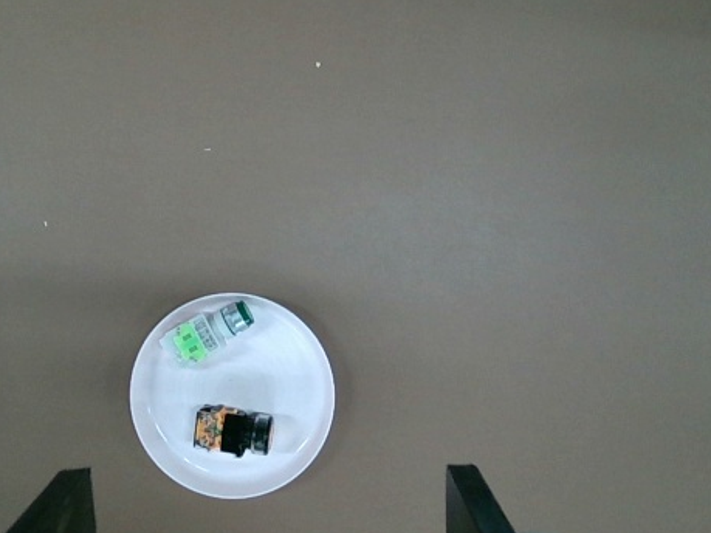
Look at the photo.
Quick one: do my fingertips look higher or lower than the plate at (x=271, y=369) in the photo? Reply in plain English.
In the photo, the fingertips appear lower than the plate at (x=271, y=369).

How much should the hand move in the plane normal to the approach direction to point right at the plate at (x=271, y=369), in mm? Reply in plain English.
Move the gripper 20mm to the left and 85mm down.

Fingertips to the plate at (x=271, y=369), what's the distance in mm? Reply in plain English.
I estimate 390mm.

